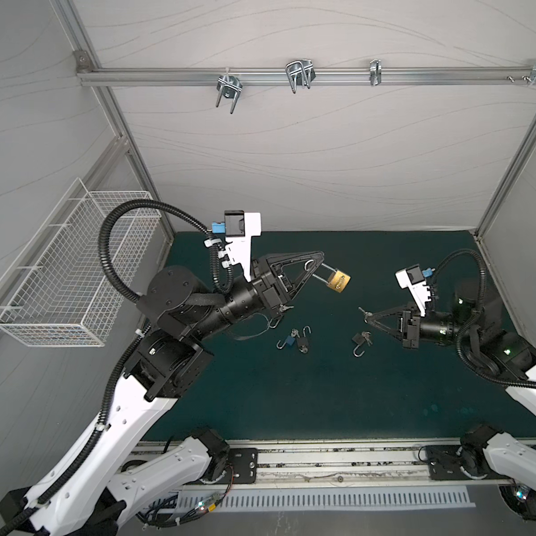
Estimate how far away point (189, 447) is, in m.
0.622
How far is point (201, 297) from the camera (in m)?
0.362
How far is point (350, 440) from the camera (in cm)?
79.7
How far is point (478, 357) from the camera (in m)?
0.528
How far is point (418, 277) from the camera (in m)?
0.599
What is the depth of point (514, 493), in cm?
74.4
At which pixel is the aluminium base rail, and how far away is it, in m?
(367, 464), 0.770 m
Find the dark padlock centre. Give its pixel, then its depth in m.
(303, 347), 0.942 m
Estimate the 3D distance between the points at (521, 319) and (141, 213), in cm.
115.2
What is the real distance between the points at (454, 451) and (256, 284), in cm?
68.0
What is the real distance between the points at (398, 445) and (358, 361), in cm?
22.5
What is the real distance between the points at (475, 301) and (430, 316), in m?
0.100
